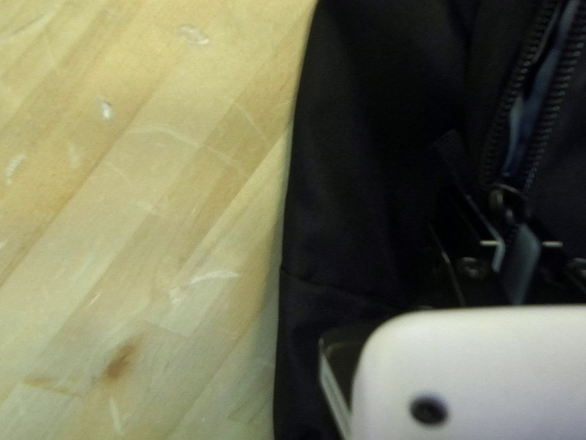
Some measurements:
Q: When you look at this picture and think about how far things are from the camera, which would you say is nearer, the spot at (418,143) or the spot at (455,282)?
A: The spot at (455,282)
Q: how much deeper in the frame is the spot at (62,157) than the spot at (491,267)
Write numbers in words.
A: Four centimetres
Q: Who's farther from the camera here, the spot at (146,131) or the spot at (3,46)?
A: The spot at (146,131)
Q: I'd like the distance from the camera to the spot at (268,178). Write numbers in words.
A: Twenty-one centimetres
